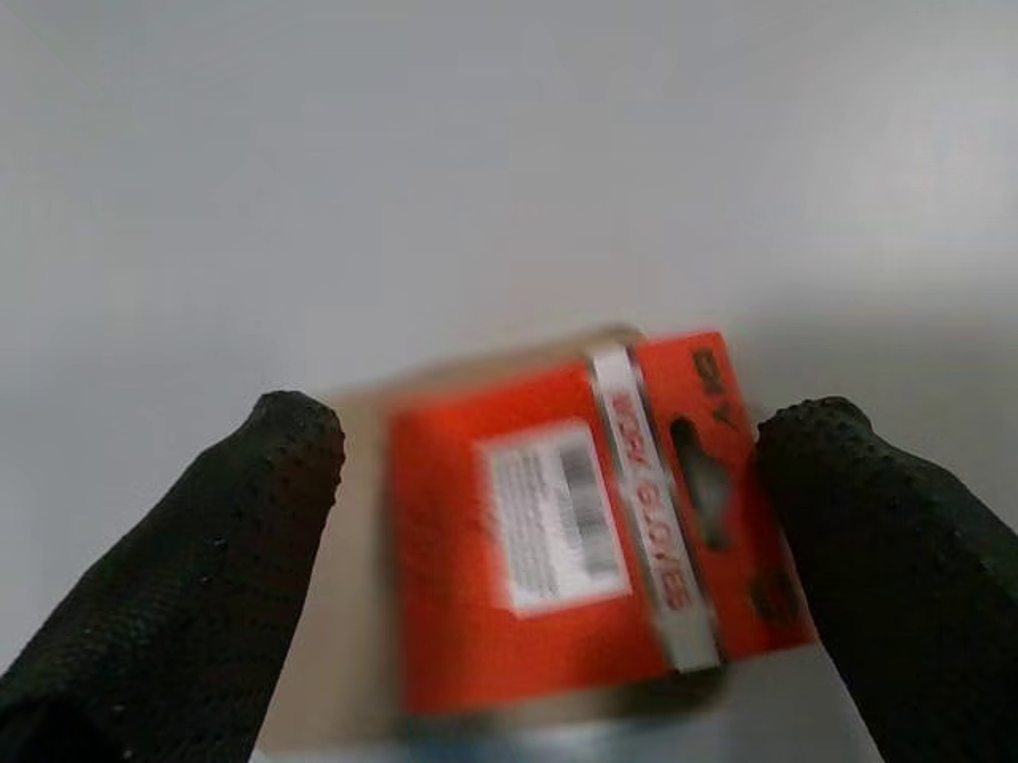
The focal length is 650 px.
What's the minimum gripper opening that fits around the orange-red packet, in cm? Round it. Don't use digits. six centimetres
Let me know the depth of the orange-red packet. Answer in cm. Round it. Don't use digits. ten centimetres
